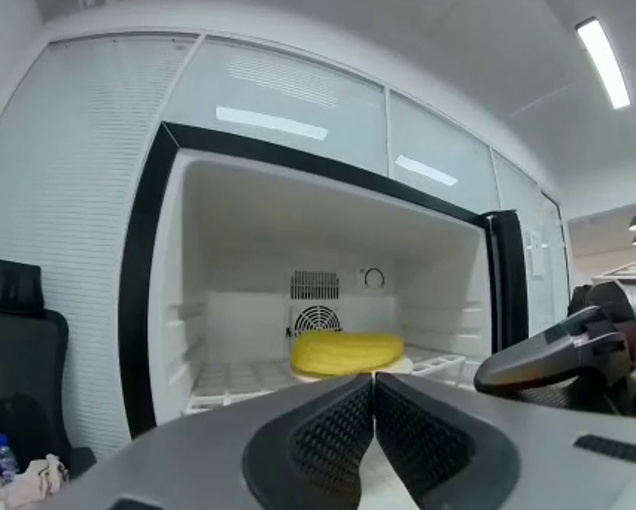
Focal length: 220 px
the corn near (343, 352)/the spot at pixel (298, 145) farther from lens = The spot at pixel (298, 145).
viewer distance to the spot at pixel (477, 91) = 158.2 centimeters.
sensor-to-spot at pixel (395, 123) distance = 111.5 centimeters.
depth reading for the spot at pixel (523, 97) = 158.2 centimeters.
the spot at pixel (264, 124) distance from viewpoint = 88.5 centimeters.
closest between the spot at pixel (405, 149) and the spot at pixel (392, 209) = The spot at pixel (392, 209).
